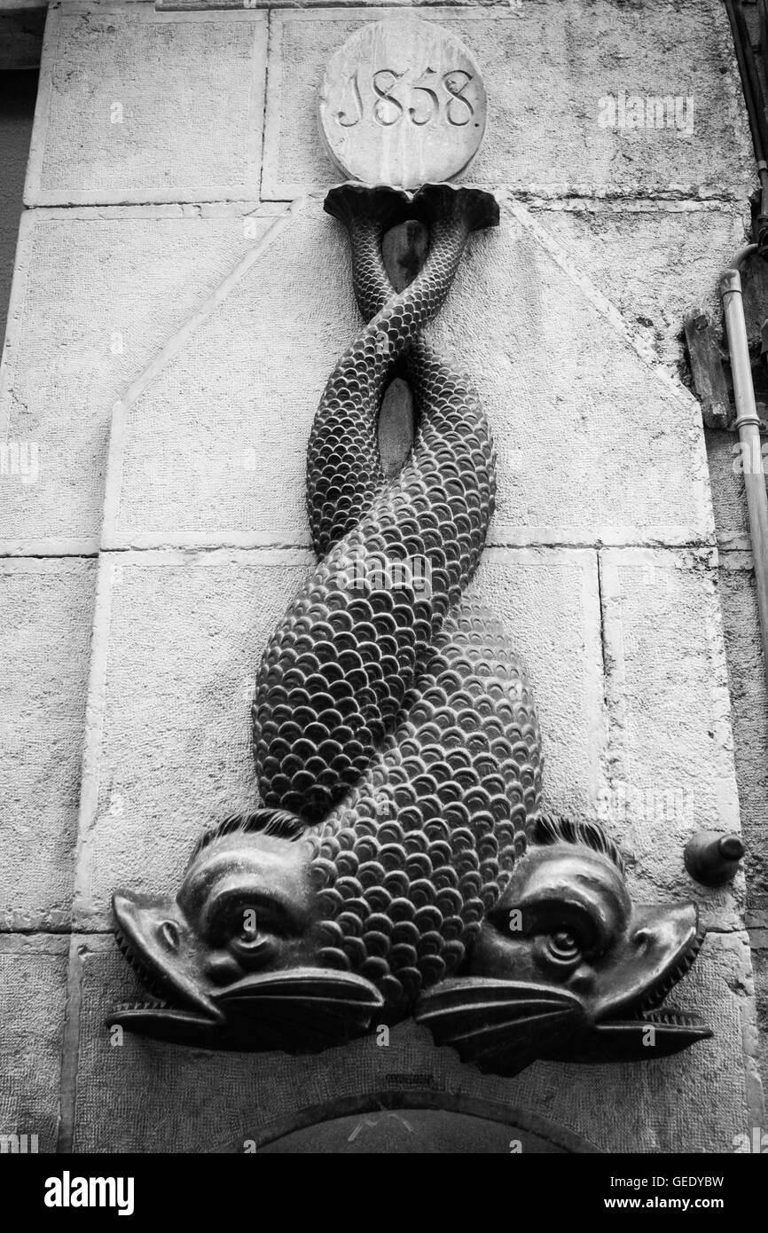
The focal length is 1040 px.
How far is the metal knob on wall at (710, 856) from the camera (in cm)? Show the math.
Opposite edges: (683, 854), (745, 854)
Actual span ≈ 12.5 cm
Span in pixels = 745 - 683 = 62 px
Distance = focal length * actual span / span in pixels = 1040 * 12.5 / 62 = 209.7 cm
